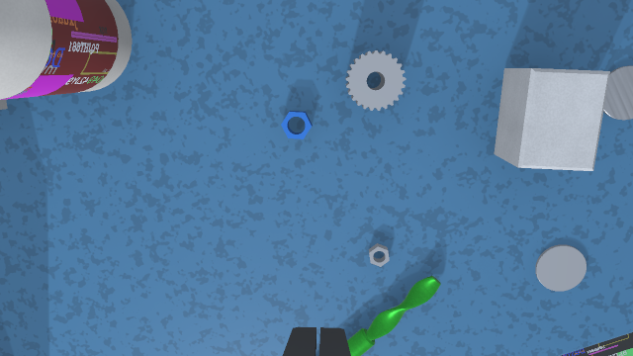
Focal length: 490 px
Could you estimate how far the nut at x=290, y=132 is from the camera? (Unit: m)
0.235 metres.
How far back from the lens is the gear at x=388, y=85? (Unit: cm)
21.3 centimetres.
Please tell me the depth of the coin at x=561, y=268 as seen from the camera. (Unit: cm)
24.9 centimetres.
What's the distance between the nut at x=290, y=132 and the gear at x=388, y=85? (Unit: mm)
52 millimetres.
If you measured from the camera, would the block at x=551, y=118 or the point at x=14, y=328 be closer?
The block at x=551, y=118.
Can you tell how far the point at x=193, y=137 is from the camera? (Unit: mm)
245 millimetres.
